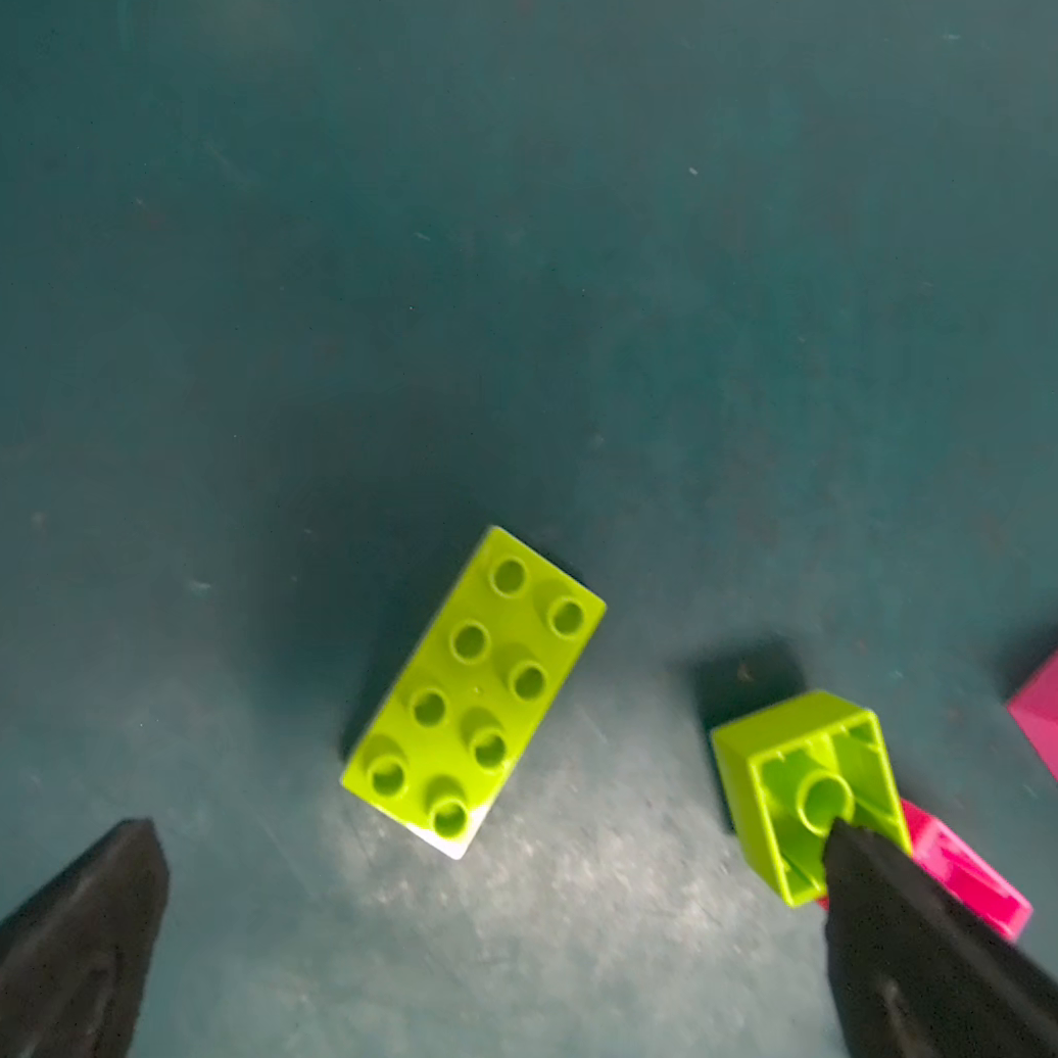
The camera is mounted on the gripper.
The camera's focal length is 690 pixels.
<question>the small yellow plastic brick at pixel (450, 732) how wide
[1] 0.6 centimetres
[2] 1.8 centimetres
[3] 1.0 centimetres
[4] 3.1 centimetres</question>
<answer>4</answer>
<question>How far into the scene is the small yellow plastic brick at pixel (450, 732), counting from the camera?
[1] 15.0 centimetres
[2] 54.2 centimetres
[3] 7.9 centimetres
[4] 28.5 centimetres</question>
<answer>1</answer>
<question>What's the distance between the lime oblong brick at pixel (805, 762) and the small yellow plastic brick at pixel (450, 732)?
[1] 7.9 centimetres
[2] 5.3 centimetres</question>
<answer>1</answer>
